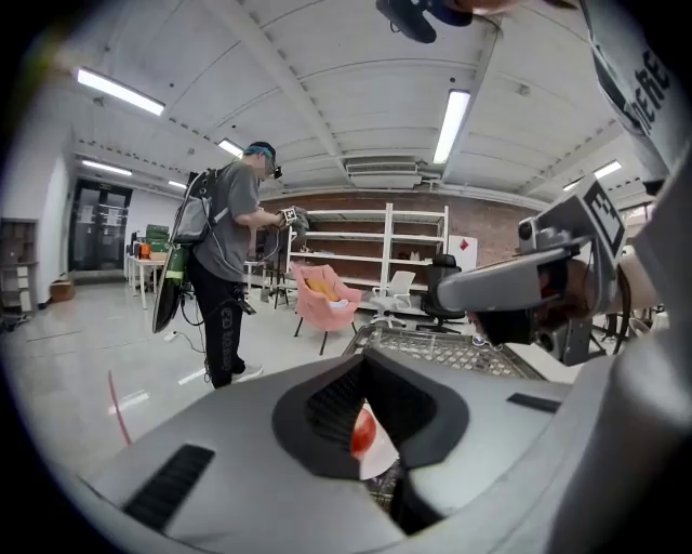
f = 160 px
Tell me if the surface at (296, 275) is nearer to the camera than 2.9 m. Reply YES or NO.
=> YES
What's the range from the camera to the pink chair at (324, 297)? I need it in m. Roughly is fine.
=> 1.4 m
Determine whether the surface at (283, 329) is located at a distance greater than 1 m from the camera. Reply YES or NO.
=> YES
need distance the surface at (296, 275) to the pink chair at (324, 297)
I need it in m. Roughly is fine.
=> 0.5 m
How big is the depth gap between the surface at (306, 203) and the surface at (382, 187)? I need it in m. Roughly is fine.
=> 0.5 m
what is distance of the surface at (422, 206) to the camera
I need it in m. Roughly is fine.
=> 2.8 m
